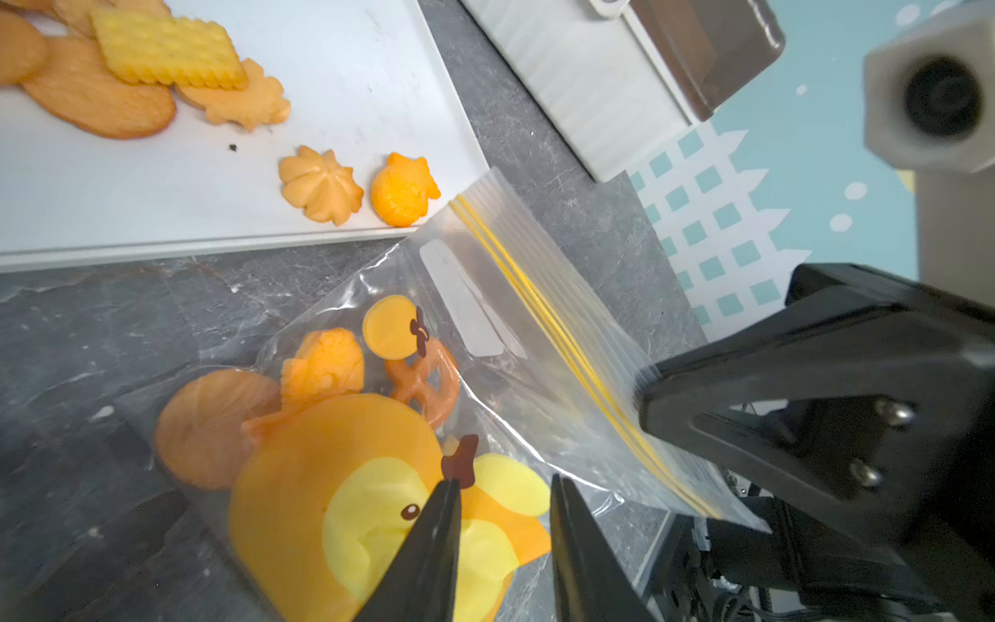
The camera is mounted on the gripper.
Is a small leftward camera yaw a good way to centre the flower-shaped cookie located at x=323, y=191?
Yes

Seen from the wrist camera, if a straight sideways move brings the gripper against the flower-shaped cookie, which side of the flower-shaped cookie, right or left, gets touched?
Right

